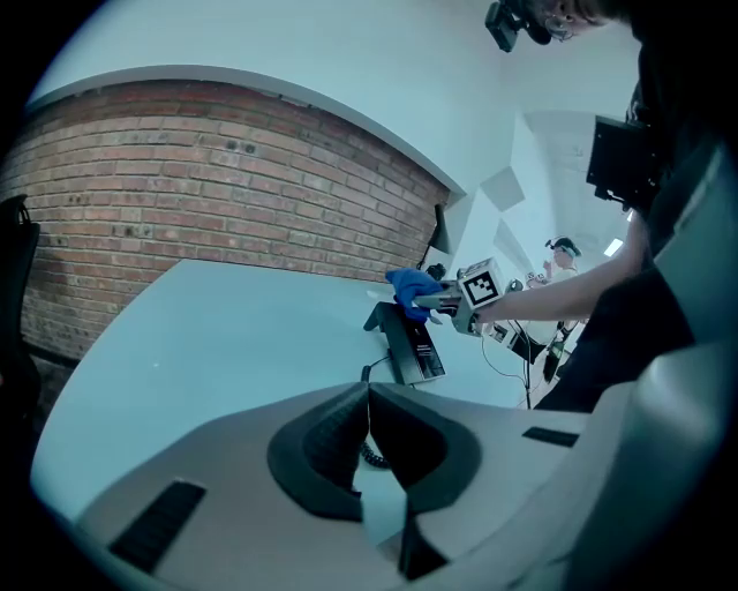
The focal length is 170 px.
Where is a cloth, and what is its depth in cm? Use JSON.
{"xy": [409, 287], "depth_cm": 36.8}
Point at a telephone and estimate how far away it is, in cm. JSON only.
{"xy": [414, 345], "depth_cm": 36.4}
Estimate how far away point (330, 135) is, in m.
0.54
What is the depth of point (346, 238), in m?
0.78
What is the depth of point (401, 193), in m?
0.81
